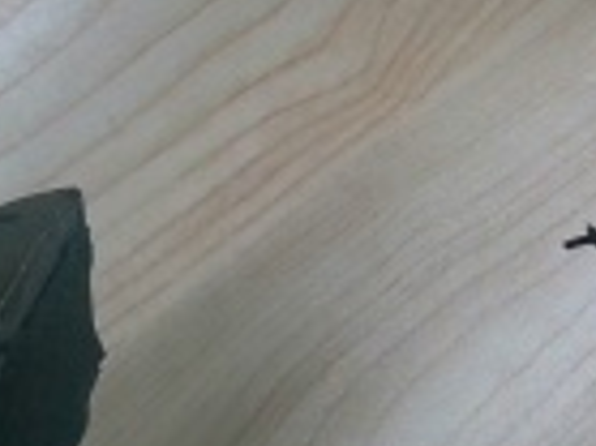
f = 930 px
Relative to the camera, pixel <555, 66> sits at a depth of 17.9 cm.
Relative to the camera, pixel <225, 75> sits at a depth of 16.8 cm.
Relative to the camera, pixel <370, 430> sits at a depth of 15.9 cm.
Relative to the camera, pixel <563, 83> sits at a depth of 17.8 cm.
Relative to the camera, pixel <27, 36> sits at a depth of 16.3 cm.
